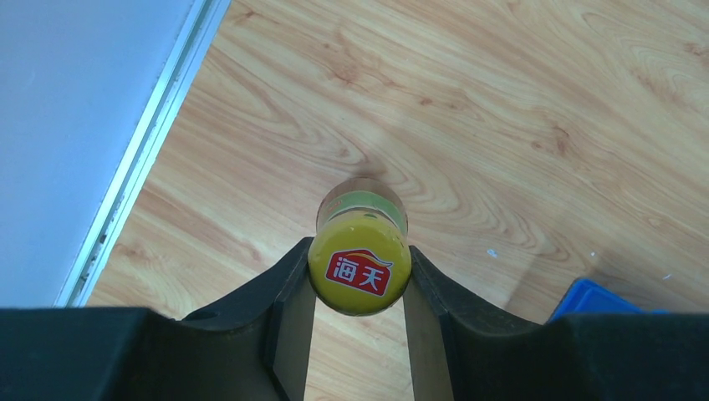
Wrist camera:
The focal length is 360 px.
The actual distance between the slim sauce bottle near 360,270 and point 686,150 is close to 323 millimeters.
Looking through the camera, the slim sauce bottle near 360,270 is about 111 millimeters away.
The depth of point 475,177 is 296 millimeters.
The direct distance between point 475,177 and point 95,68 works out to 306 millimeters.
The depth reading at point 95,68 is 269 millimeters.
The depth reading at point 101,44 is 264 millimeters.
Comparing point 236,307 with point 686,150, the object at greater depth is point 686,150.
